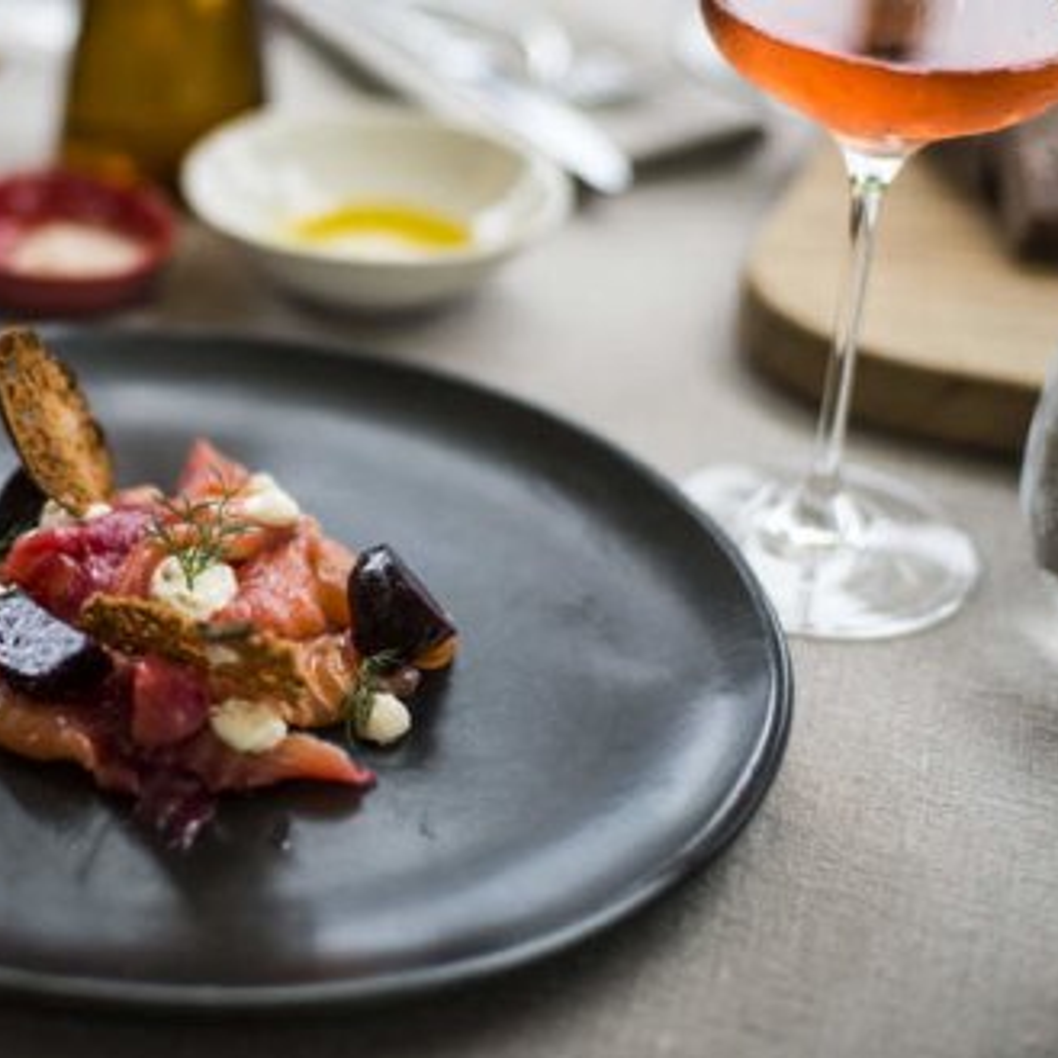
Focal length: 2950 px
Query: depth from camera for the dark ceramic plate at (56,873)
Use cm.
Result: 68.7 cm.
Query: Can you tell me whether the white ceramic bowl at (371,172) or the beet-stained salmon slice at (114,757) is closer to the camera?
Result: The beet-stained salmon slice.
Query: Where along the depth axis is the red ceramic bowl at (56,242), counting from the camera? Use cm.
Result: 94.7 cm.
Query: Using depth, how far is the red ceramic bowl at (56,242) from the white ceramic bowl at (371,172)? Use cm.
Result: 10.9 cm.
